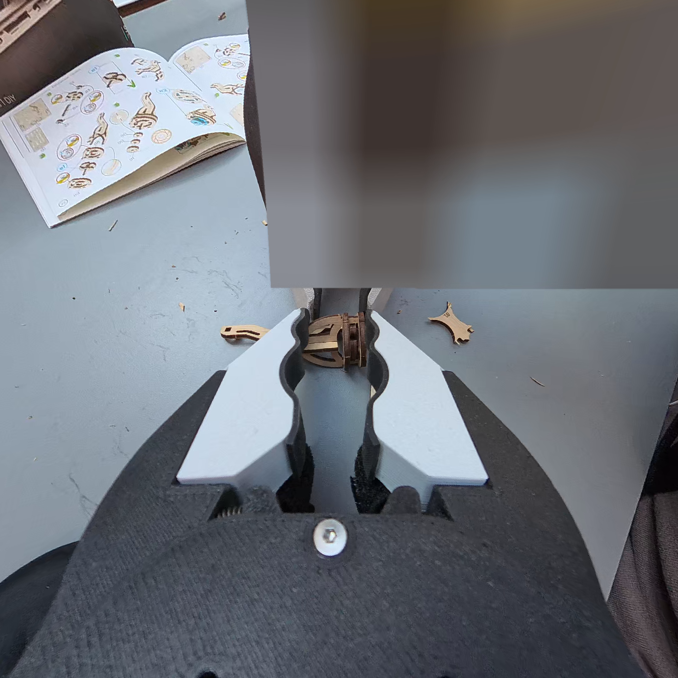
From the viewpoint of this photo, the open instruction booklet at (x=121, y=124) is 214 mm away.
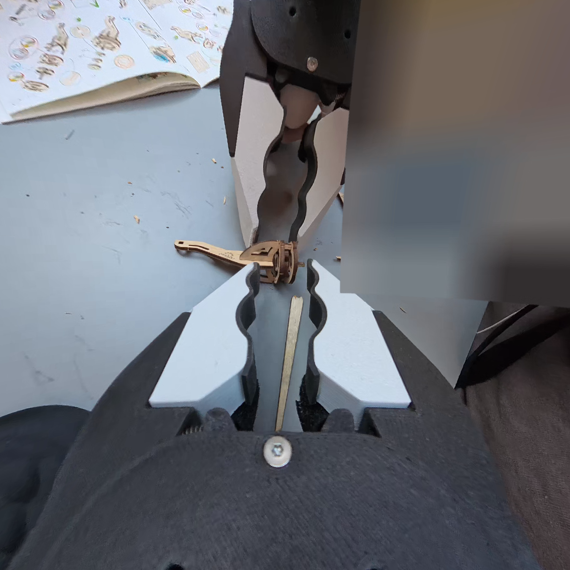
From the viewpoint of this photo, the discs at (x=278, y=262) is 162 mm away.
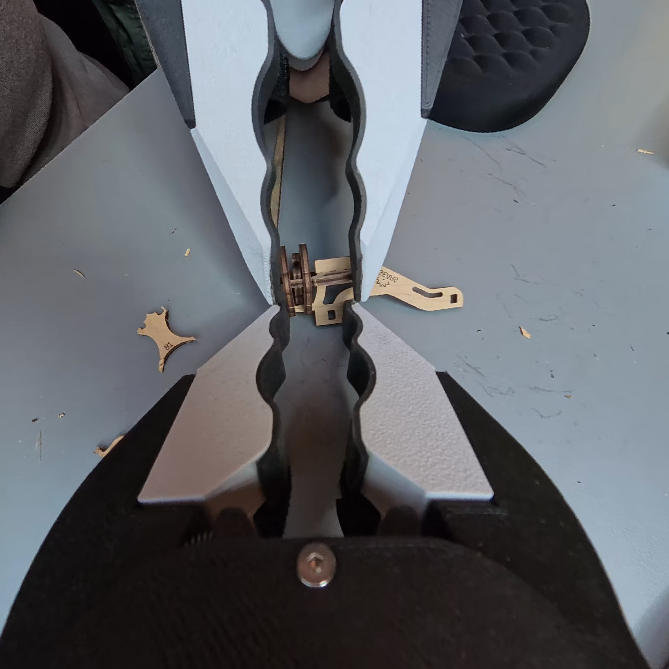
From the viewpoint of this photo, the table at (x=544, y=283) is 164 mm away.
